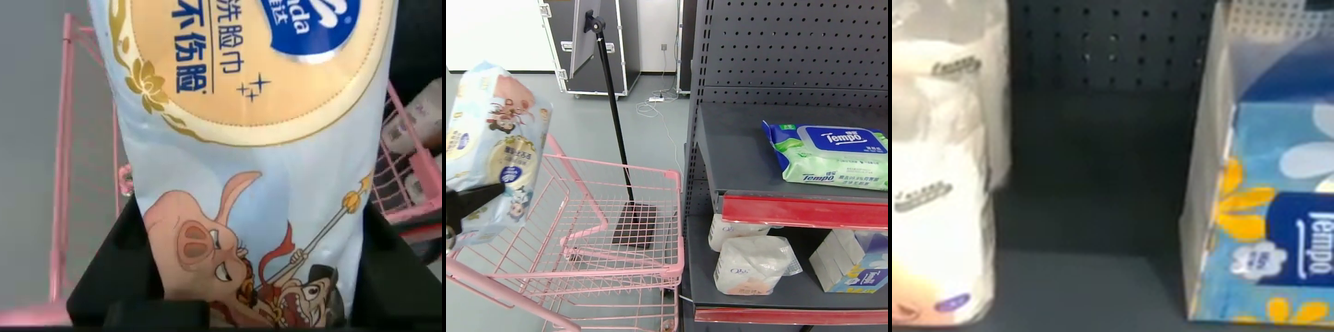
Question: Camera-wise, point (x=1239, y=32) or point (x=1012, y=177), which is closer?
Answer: Point (x=1239, y=32)

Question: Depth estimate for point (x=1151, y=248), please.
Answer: 55.7 cm

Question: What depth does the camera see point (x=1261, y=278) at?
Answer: 47.1 cm

